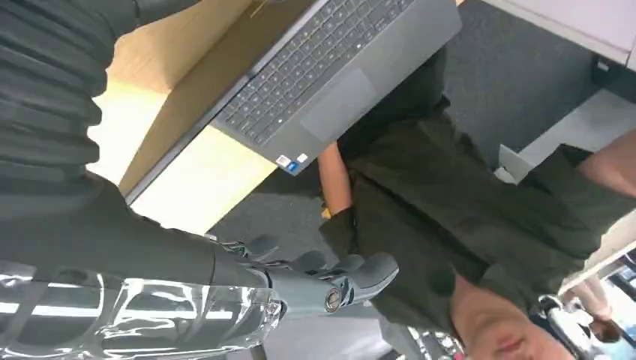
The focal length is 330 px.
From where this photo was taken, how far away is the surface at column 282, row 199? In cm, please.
198.3 centimeters

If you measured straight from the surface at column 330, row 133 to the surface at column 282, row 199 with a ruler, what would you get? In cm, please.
148.7 centimeters

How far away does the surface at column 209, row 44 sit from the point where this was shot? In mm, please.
378 millimeters

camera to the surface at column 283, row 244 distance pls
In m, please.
2.387 meters

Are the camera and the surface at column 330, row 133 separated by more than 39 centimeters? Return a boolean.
true

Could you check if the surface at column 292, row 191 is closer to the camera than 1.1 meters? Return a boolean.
false

